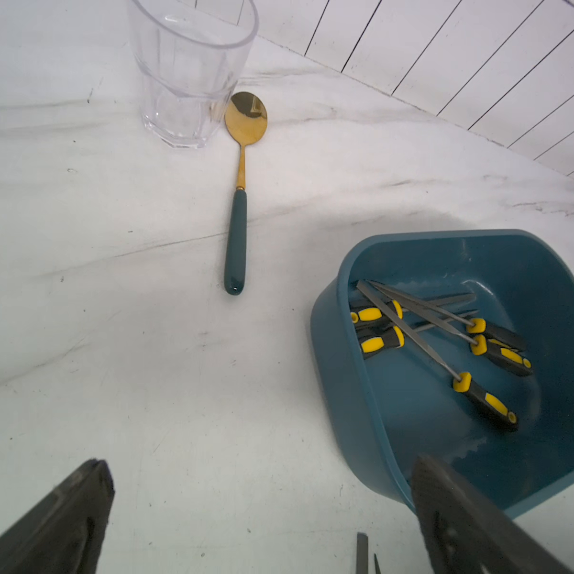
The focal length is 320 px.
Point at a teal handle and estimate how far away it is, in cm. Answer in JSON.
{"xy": [234, 266], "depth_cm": 23.2}
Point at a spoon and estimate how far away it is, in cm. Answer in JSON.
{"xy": [244, 116], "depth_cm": 27.9}
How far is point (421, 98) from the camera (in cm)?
42.3
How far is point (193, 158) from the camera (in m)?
0.27
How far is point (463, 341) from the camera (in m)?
0.29
